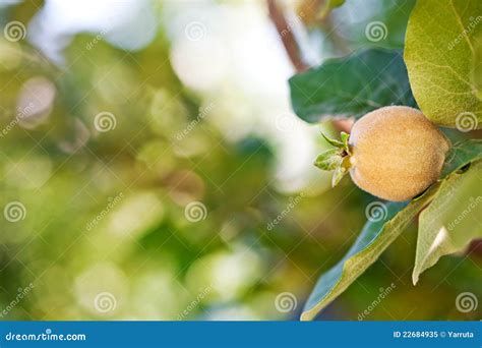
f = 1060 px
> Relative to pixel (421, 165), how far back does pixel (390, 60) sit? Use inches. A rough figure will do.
4 in
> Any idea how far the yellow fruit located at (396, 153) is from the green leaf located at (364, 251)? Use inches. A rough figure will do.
2 in
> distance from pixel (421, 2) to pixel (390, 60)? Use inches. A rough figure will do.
4 in
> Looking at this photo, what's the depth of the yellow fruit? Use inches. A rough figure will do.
18 in
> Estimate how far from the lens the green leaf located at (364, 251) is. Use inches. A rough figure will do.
18 in
